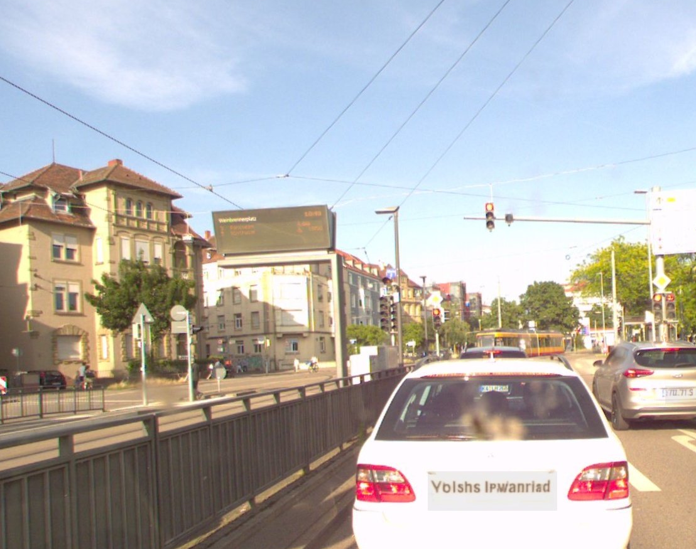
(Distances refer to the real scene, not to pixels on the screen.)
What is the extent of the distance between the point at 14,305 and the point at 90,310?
465 cm

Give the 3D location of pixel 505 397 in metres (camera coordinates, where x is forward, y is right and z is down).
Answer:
(3.54, 0.96, 0.73)

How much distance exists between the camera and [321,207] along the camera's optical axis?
912cm

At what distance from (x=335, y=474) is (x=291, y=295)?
237ft

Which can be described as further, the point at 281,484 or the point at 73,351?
the point at 73,351

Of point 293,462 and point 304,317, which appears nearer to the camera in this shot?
point 293,462

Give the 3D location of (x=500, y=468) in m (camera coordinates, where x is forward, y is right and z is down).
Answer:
(3.27, 0.86, 1.08)

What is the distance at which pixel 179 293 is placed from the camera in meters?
48.8

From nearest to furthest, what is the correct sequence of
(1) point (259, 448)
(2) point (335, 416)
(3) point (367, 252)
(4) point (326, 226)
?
(1) point (259, 448), (2) point (335, 416), (4) point (326, 226), (3) point (367, 252)

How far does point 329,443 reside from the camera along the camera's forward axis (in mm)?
7547

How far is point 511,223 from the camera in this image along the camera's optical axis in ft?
61.4

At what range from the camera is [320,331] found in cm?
8165

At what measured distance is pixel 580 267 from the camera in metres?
67.4

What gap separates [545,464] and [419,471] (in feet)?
2.35

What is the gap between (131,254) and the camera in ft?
180

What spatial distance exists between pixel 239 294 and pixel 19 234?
108 ft

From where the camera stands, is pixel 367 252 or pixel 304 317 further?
pixel 304 317

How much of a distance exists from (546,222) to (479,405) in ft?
54.0

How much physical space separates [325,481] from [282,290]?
72574 millimetres

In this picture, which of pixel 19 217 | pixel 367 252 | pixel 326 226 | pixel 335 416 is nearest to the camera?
pixel 335 416

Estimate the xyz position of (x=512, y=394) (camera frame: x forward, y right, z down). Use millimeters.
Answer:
(3434, 973, 692)

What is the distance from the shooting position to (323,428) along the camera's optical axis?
24.3ft

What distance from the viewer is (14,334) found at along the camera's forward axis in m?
51.5
